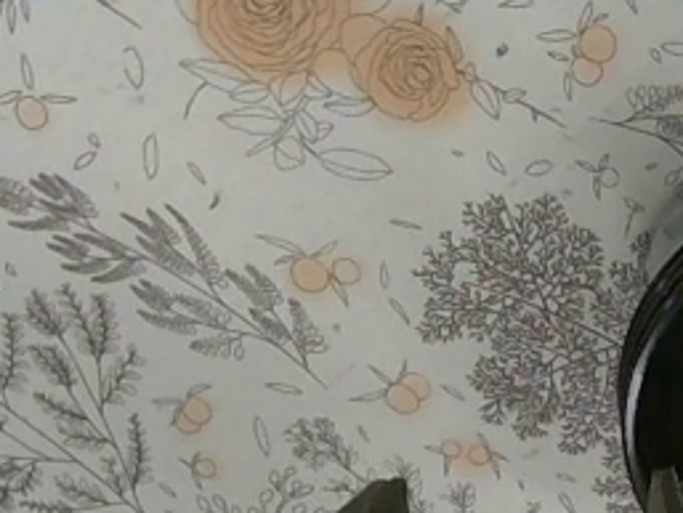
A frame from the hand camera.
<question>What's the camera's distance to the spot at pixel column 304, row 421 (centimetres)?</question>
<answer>Approximately 33.4 cm.</answer>
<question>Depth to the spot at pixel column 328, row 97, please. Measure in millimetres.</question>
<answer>Maybe 302 mm.</answer>
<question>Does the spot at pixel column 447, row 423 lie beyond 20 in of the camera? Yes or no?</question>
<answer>no</answer>
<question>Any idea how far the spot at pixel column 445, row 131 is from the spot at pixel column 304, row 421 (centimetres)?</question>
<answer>roughly 10.2 cm</answer>
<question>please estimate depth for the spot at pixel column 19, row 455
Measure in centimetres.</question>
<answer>I'd say 35.7 cm.</answer>
